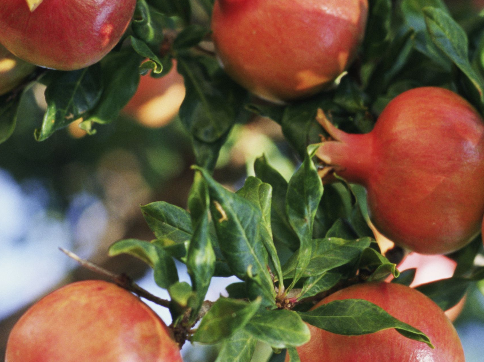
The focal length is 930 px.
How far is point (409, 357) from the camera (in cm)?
37.0
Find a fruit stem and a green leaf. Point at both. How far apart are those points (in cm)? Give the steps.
Fruit stem: pixel (121, 281), depth ≈ 36.4 cm
Green leaf: pixel (359, 319), depth ≈ 35.3 cm
Offset in the image plane ≈ 9.4 cm
Depth offset = 36.4 - 35.3 = 1.1 cm
Straight-line distance = sqrt(offset in the image plane^2 + depth offset^2) = sqrt(9.4^2 + 1.1^2) = 9.5 cm
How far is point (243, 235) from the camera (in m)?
0.349
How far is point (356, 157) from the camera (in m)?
0.407
